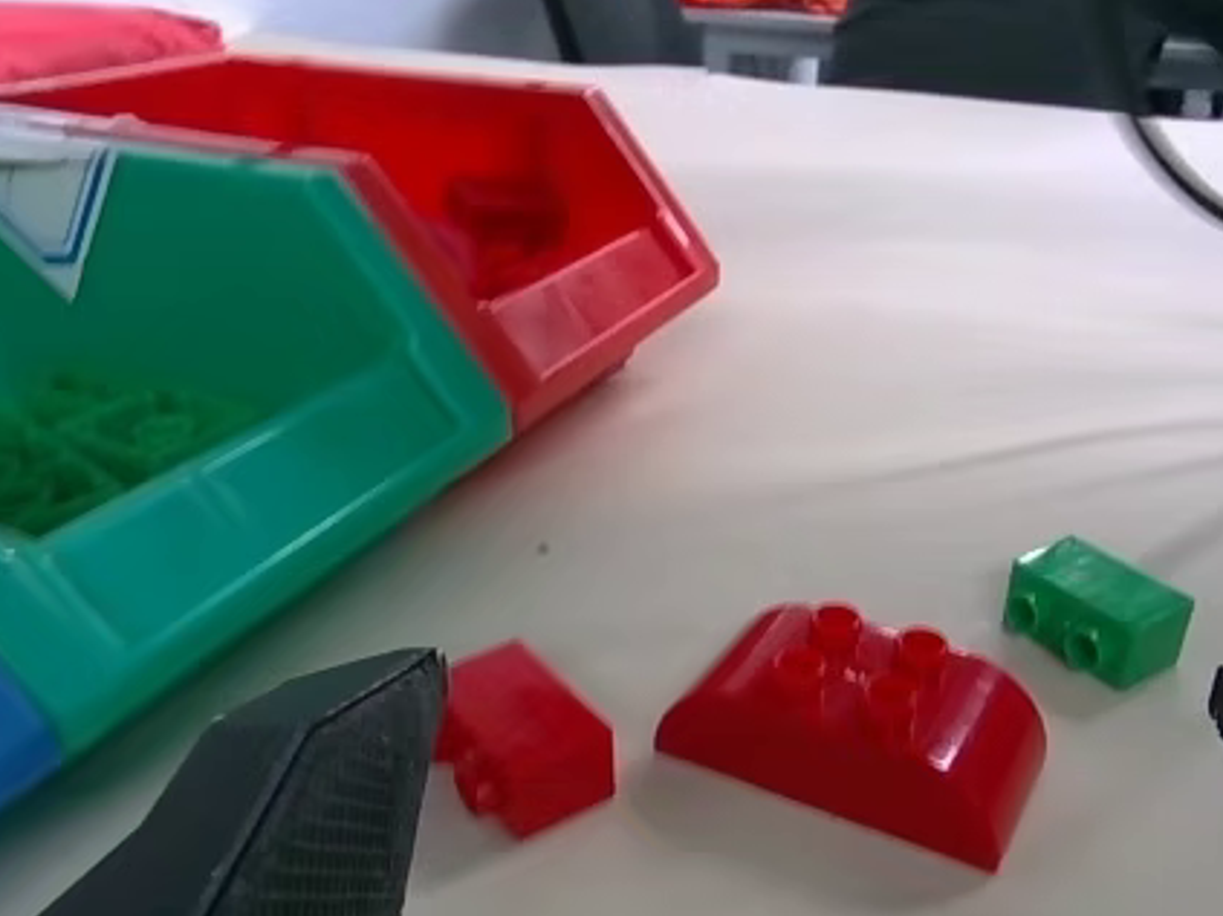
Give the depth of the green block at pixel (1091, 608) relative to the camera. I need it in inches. I'd estimate 8.8 in.
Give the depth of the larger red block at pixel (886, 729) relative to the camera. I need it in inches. I'd estimate 7.2 in.
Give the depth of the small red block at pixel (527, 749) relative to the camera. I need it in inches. I'd estimate 7.2 in.
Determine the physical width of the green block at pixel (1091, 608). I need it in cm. I'd estimate 3.7 cm.
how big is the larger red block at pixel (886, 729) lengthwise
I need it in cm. Maybe 5.9 cm.
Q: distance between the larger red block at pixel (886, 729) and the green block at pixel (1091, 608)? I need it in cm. Approximately 6.5 cm.
